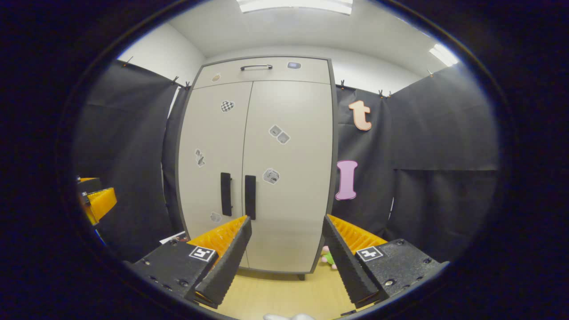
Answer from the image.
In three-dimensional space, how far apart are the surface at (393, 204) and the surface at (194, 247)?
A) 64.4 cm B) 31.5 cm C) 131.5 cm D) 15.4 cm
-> C
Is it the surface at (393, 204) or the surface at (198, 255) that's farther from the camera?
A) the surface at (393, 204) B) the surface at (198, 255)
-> A
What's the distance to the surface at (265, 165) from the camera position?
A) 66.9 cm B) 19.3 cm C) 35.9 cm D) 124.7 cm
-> C
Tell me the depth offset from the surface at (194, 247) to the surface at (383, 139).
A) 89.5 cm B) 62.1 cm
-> A
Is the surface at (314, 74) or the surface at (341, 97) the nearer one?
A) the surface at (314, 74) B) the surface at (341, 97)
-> A
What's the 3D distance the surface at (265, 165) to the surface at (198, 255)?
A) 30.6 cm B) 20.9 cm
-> A
